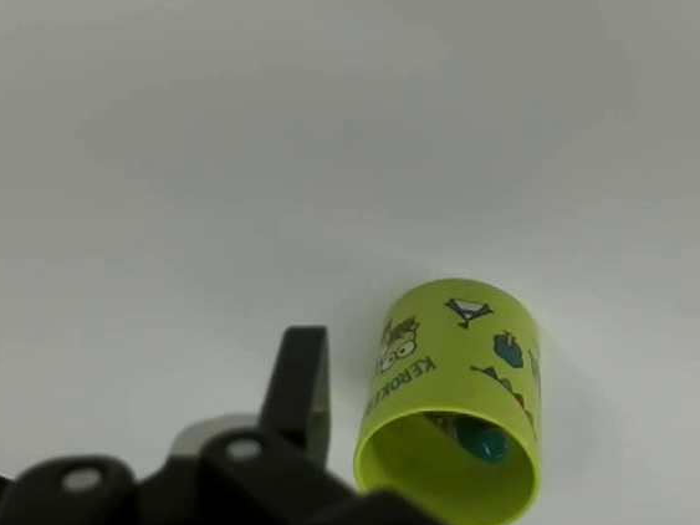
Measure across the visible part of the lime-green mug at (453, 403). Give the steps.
Real size ≈ 7.9 cm
Opposite edges: (371, 384), (539, 423)
Size in pixels = sqrt((539 - 371)^2 + (423 - 384)^2) = 172 px
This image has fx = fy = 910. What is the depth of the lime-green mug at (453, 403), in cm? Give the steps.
Distance from the camera = focal length * real size / size in pixels = 910 * 7.9 / 172 = 41.8 cm
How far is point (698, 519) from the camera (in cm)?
54.6
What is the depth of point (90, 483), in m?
0.107
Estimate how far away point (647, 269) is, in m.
0.447
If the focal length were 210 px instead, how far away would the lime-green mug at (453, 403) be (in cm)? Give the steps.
Distance from the camera = focal length * real size / size in pixels = 210 * 7.9 / 172 = 9.6 cm
